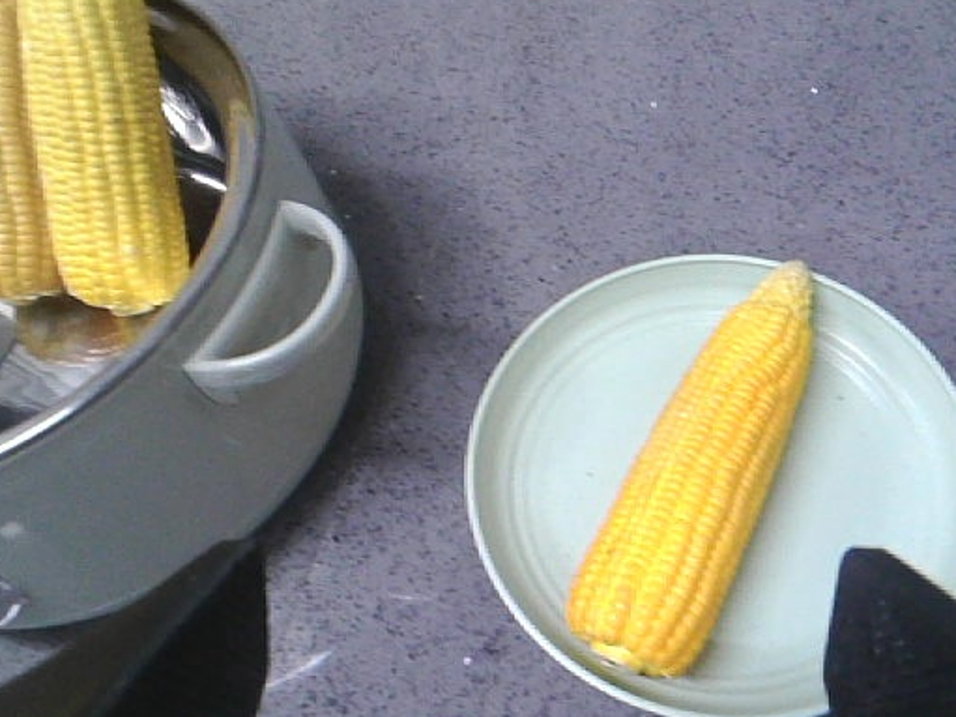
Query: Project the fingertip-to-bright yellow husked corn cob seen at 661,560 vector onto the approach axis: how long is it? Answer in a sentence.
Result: Moving straight along its axis, the tool tip reaches the level of the bright yellow husked corn cob seen at 661,560 after 17.9 centimeters.
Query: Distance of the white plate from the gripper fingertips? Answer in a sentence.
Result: The gap from the gripper tips to the white plate is around 28.2 centimeters.
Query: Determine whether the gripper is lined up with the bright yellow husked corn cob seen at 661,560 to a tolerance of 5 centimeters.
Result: no
